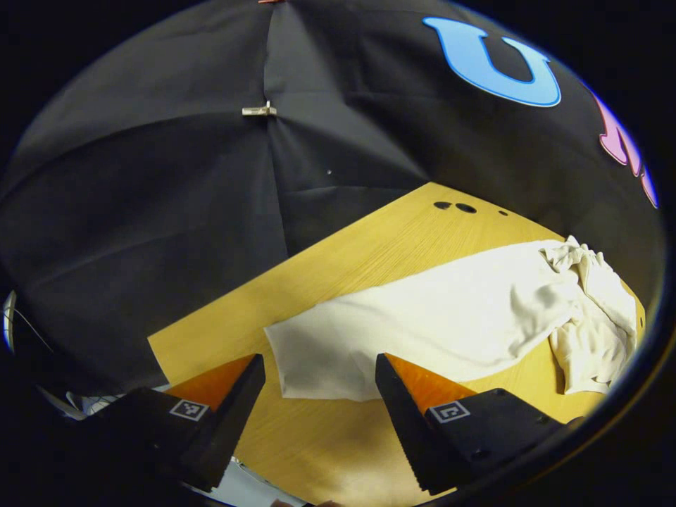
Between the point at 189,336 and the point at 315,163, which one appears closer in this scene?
the point at 189,336

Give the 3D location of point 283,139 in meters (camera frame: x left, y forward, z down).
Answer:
(0.143, 0.531, -0.355)

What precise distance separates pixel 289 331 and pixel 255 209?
48.0 cm

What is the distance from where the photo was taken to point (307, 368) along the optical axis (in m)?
0.164

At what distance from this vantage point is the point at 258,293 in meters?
0.239

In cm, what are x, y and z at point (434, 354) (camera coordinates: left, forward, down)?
(-9.0, 17.4, 10.3)

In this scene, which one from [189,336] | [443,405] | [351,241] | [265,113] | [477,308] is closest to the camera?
[443,405]

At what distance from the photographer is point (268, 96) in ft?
1.469

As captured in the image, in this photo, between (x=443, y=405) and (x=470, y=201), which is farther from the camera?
(x=470, y=201)

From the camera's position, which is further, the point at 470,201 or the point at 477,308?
the point at 470,201

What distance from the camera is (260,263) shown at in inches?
25.73

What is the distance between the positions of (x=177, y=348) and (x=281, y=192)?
54.0 cm

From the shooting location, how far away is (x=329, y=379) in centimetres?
15.7

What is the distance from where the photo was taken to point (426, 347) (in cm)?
18.1

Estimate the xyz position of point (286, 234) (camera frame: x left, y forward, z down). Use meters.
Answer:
(0.156, 0.677, -0.066)

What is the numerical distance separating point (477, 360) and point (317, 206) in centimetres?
58.4

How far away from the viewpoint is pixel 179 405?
2.14 inches

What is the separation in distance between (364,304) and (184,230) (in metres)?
0.484

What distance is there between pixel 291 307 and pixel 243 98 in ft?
1.915

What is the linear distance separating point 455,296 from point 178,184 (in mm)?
588

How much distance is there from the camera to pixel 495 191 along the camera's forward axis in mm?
487

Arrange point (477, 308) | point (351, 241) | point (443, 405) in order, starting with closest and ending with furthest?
point (443, 405), point (477, 308), point (351, 241)

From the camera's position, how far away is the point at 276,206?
0.621 meters
